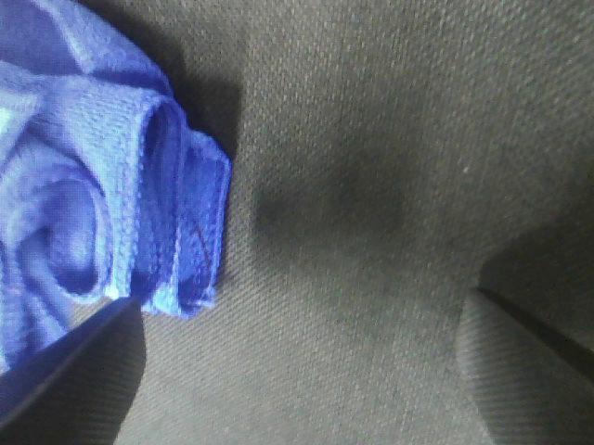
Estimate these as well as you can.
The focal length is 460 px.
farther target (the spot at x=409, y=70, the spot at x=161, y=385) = spot at x=161, y=385
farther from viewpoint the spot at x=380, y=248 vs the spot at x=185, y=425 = spot at x=185, y=425
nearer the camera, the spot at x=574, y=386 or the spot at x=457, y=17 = spot at x=574, y=386
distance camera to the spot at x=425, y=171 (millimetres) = 126
